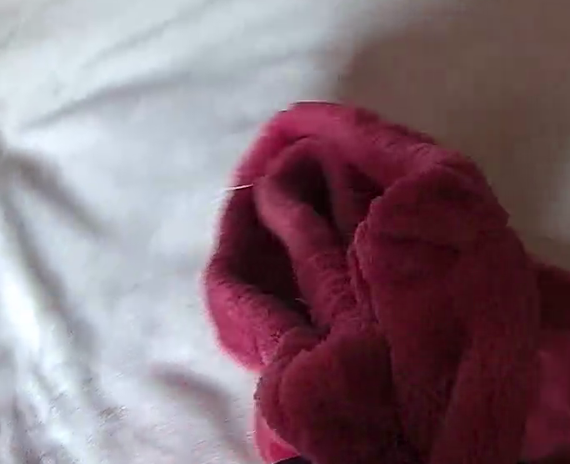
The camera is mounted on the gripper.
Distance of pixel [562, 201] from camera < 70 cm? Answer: yes
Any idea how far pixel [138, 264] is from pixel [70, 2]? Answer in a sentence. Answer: Pixel [70, 2] lies at a distance from pixel [138, 264] of about 19 cm.
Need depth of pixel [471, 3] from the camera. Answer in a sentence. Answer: The picture puts pixel [471, 3] at a depth of 33 cm.
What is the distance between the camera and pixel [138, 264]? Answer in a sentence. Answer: Pixel [138, 264] appears at a camera distance of 26 cm.
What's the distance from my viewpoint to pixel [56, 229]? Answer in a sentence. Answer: The depth of pixel [56, 229] is 26 cm.
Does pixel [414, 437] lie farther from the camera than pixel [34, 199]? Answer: no
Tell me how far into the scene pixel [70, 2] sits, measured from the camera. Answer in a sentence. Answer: Pixel [70, 2] has a depth from the camera of 30 cm.
